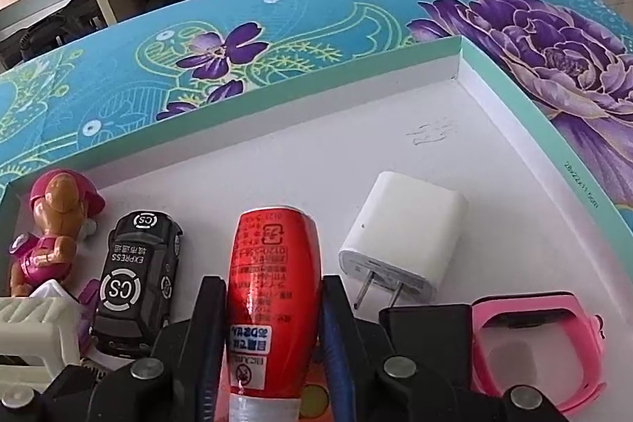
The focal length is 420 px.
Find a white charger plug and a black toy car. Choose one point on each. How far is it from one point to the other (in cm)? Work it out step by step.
White charger plug: at (406, 243), depth ~ 15.2 cm
Black toy car: at (137, 278), depth ~ 16.3 cm
Gap across the image ~ 10.6 cm
Depth gap = 16.3 - 15.2 = 1.1 cm
Total distance = sqrt(gap across the image**2 + depth gap**2) = sqrt(10.6**2 + 1.1**2) = 10.7 cm
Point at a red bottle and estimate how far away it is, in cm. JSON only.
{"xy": [272, 298], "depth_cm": 10.5}
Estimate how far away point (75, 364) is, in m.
0.117
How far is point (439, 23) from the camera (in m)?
0.270
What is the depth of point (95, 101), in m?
0.292
